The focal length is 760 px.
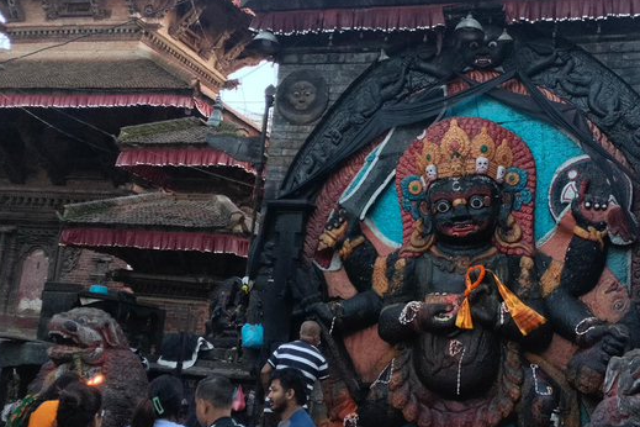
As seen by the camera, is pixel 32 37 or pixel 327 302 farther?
pixel 32 37

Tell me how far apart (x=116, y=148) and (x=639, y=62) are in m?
12.2

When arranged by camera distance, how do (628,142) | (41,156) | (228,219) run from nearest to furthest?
1. (628,142)
2. (228,219)
3. (41,156)

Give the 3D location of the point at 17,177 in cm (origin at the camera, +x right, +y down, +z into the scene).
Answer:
(-728, -87, 1872)

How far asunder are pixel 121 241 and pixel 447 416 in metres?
7.39

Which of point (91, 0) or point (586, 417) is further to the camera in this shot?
point (91, 0)

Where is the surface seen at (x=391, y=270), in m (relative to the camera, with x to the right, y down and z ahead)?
(0.88, 0.70, 9.22)

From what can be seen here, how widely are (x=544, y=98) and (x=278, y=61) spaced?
12.6ft

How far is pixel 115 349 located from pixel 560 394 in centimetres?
479

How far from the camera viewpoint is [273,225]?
1021 centimetres

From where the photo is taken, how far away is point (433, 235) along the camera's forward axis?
9144 mm

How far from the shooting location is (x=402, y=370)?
872 cm

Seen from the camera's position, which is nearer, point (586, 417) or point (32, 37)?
point (586, 417)

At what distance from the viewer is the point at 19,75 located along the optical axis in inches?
743

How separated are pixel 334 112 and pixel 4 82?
37.7ft

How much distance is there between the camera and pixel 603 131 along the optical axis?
866 centimetres

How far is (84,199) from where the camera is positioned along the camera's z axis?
18.2m

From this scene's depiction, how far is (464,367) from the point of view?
27.0ft

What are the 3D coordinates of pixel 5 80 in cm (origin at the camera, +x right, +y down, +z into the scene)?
(-751, -317, 1859)

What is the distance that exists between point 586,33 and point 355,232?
12.4ft

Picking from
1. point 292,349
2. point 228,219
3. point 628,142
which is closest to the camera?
point 292,349

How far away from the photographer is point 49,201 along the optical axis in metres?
18.5

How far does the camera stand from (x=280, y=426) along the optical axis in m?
4.76
